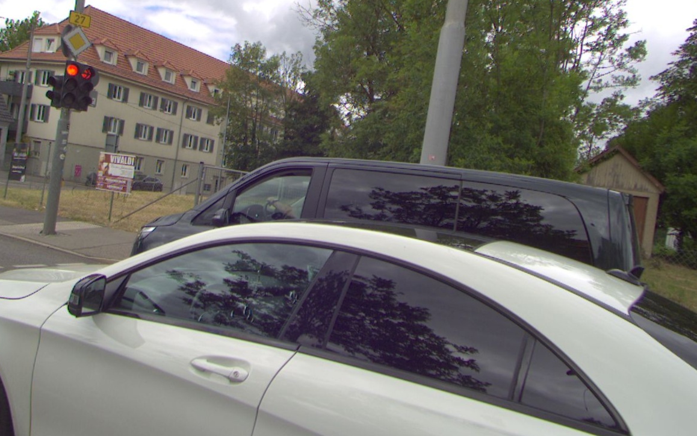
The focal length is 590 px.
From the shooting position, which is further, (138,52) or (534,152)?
(138,52)

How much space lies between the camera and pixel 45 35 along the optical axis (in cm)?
4771

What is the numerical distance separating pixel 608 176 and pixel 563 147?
34.4 ft

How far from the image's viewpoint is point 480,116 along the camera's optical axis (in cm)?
1232

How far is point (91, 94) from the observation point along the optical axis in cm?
1126

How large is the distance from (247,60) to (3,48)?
29.6 metres

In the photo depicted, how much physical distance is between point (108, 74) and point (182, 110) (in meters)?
10.8

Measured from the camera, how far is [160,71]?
184 ft

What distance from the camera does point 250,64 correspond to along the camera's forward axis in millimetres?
42536

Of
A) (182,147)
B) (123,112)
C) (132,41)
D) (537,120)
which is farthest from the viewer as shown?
(182,147)

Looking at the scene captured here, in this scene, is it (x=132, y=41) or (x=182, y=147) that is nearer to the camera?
(x=132, y=41)

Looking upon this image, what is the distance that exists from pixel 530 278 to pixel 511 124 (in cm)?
1034

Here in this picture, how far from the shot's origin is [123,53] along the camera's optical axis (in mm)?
52469

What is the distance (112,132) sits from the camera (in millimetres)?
50763

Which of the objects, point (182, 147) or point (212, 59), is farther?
point (212, 59)

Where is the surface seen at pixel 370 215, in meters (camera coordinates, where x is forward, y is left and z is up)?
(2.51, -0.08, 0.01)

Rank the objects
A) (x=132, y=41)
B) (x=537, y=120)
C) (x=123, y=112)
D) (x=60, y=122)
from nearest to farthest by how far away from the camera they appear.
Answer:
(x=537, y=120), (x=60, y=122), (x=123, y=112), (x=132, y=41)

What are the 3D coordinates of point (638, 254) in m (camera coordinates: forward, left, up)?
(4.19, -1.91, -0.23)

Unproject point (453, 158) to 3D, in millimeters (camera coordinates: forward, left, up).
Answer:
(11088, -1880, 1067)

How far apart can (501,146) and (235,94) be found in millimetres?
32900

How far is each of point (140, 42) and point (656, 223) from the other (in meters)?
49.0

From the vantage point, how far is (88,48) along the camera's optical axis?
35.6 feet

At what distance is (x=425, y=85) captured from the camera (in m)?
12.1
